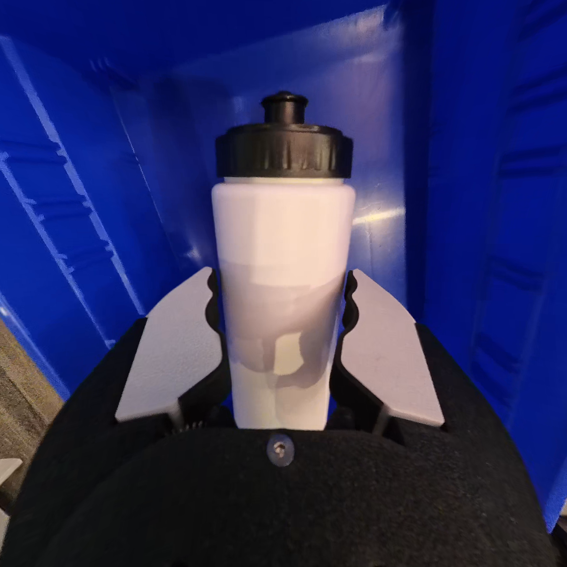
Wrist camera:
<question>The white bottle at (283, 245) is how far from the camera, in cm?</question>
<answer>Around 9.5 cm.</answer>
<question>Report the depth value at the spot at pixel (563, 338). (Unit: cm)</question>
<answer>The depth is 9.4 cm.</answer>
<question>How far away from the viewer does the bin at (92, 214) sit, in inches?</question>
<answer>About 4.8 in from the camera.</answer>
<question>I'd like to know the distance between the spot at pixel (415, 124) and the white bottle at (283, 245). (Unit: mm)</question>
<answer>approx 120 mm</answer>
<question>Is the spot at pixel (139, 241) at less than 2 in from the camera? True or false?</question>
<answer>false</answer>
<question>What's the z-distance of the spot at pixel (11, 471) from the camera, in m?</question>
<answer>1.531 m or so.</answer>
